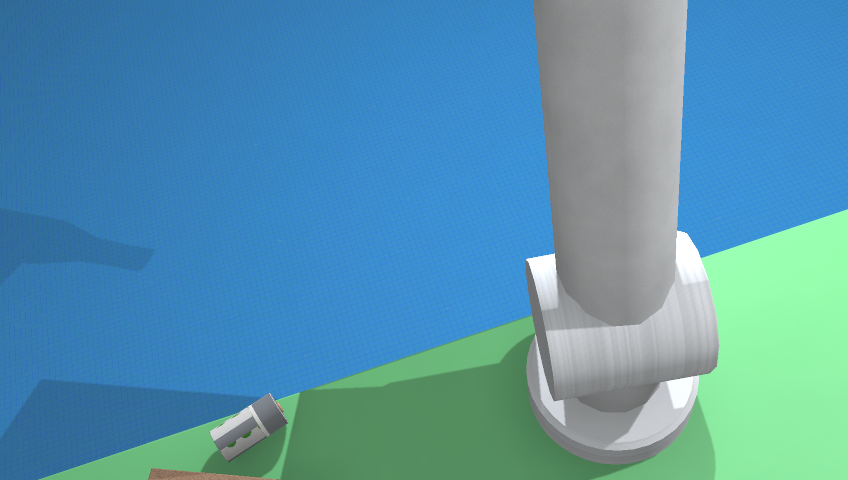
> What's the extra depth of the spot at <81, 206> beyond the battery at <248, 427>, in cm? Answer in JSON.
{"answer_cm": 101.6}
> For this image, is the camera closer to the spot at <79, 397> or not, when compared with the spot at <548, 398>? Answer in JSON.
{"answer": false}
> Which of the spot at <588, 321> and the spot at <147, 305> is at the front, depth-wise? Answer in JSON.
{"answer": "spot at <588, 321>"}
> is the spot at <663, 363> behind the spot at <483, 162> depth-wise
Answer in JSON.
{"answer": false}
